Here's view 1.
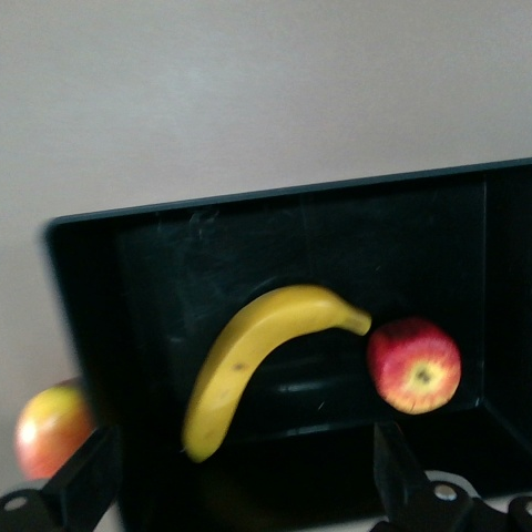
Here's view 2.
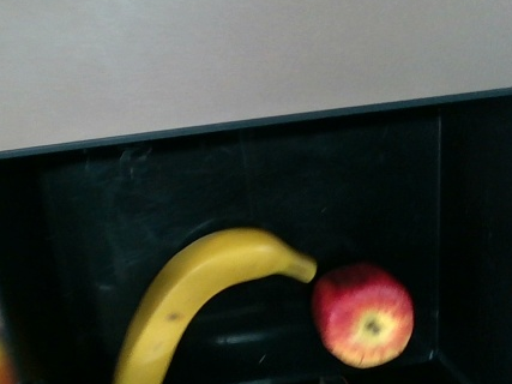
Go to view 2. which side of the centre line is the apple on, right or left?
right

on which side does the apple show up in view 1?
right

